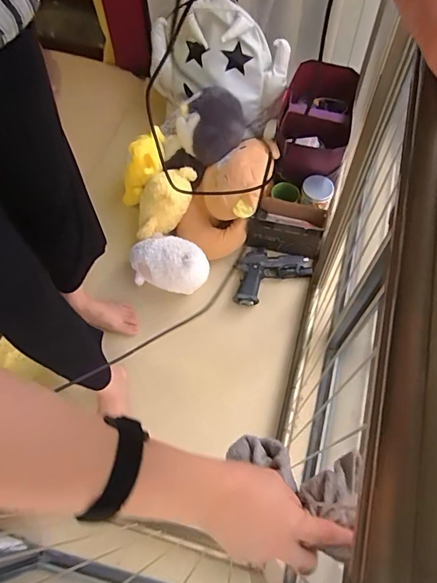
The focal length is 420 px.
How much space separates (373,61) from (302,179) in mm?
368

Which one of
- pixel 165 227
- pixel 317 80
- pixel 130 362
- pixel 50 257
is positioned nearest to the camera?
pixel 50 257

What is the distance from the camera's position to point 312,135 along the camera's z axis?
3.968 ft

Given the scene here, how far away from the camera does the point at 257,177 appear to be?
107.8cm

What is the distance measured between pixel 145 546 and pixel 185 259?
631 mm

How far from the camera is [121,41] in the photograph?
4.865 feet

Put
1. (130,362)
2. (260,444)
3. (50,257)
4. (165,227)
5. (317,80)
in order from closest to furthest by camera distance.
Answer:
(260,444) → (50,257) → (130,362) → (165,227) → (317,80)

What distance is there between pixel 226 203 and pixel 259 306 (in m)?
0.283

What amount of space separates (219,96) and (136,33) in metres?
0.548

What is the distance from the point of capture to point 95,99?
174.9 centimetres

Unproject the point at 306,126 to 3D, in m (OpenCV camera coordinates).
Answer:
(0.259, -0.483, 1.206)

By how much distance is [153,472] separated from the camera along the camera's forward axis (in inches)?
12.83

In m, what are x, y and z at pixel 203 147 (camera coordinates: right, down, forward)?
(-0.037, -0.377, 1.101)

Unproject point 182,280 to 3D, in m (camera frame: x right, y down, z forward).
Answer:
(-0.090, -0.029, 1.062)

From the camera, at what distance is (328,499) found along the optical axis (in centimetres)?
37.4

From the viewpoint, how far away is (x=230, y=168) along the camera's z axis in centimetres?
107.6

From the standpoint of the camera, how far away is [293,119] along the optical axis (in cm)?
122.4

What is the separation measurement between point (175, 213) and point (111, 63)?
0.916 m

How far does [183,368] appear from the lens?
40.53 inches

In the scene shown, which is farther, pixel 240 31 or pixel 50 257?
pixel 240 31

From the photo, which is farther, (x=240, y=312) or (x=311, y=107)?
(x=311, y=107)

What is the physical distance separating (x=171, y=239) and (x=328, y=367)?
1.699 ft

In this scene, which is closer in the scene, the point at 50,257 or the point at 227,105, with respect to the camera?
the point at 50,257
